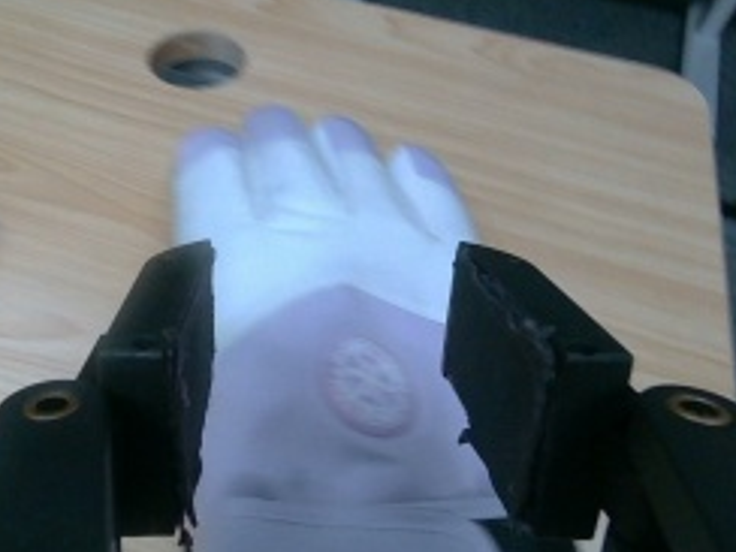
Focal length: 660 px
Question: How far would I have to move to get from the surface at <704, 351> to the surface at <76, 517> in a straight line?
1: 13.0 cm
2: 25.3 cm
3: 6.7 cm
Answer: 2

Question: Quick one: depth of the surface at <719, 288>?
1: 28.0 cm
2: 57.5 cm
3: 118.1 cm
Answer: 1

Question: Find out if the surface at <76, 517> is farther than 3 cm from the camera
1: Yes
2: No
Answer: 1

